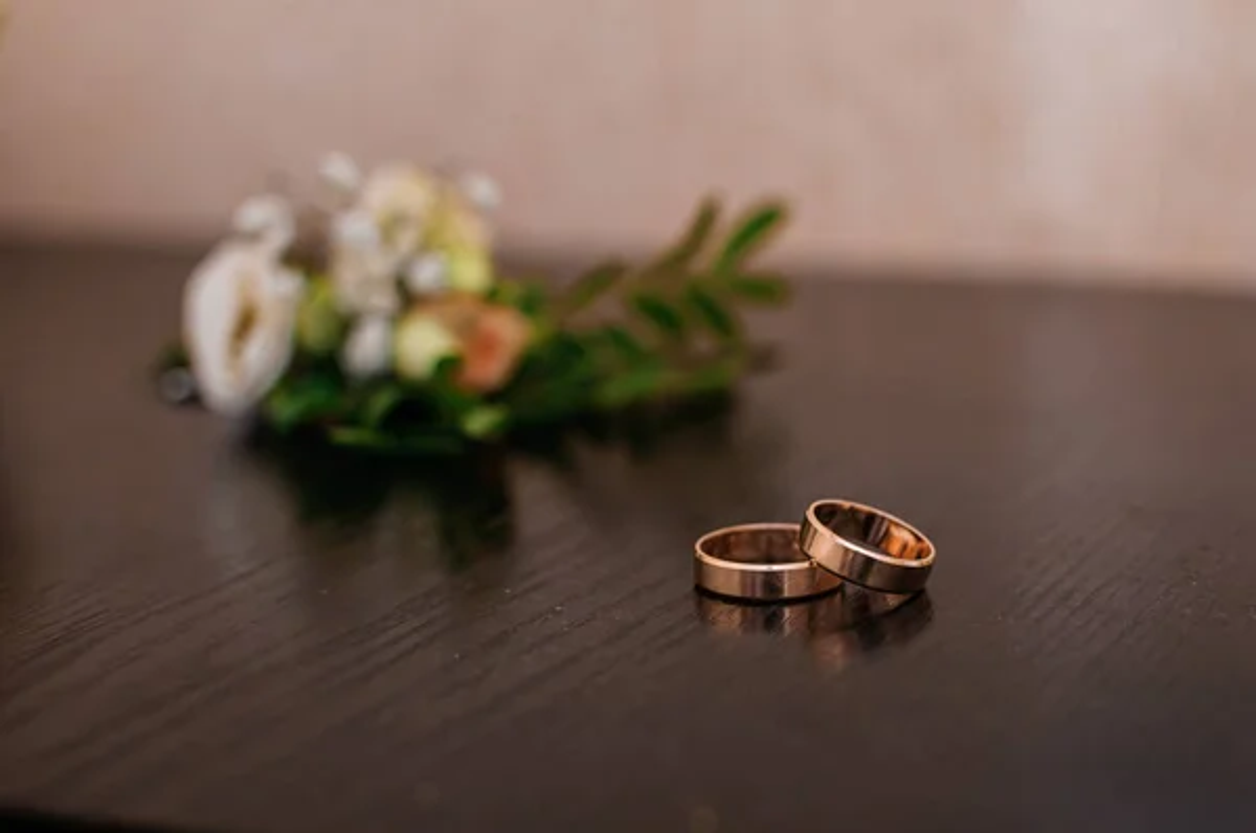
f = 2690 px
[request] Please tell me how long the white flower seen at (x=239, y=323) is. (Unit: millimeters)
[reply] ~32 mm.
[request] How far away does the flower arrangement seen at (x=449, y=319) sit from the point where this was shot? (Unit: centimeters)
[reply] ~48.7 cm.
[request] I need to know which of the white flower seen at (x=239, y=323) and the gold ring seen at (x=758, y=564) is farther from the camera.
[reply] The white flower.
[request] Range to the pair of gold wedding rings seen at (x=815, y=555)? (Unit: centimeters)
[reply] ~38.6 cm.
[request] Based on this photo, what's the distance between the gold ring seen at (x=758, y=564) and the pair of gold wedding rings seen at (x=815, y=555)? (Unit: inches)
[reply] ~1.0 in.
